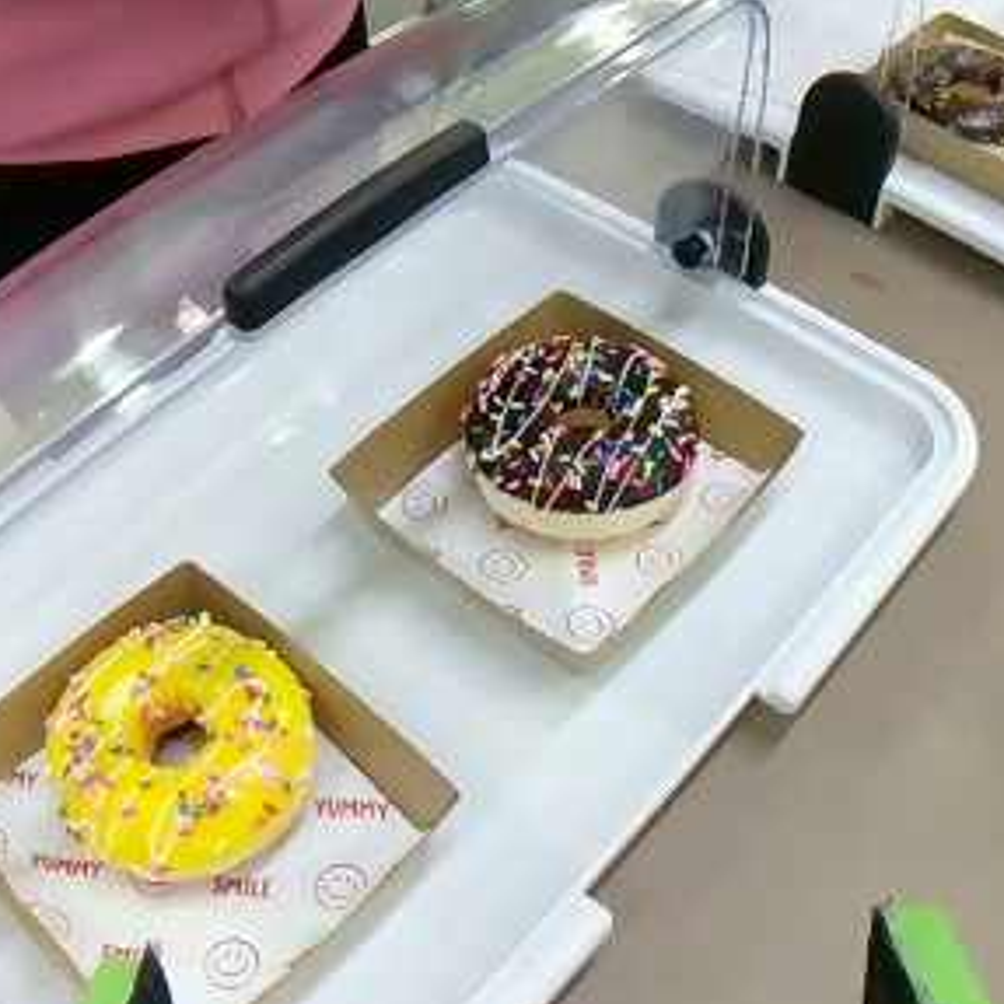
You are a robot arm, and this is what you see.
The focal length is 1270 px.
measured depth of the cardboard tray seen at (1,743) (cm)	43
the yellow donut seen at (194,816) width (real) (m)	0.09
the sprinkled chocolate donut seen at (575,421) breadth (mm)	91
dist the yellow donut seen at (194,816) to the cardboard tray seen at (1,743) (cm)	9
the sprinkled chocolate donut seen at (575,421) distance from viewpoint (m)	0.49
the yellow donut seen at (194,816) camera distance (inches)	16
